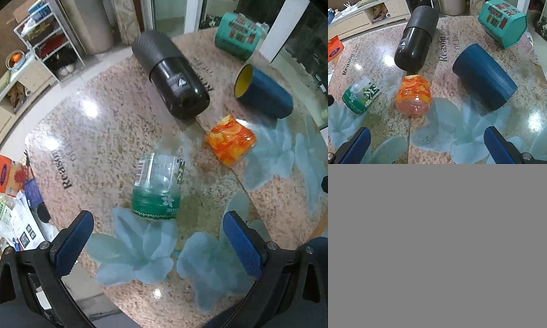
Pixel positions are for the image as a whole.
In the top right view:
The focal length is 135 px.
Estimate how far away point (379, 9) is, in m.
1.631
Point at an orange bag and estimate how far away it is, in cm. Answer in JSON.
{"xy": [331, 50], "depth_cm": 71.0}
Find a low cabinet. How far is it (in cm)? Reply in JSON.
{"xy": [361, 18], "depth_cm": 155.3}
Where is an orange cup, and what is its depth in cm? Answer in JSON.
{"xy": [414, 95], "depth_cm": 21.7}
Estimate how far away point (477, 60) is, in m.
0.214
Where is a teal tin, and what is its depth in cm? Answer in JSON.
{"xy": [503, 24], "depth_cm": 23.3}
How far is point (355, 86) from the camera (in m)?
0.257
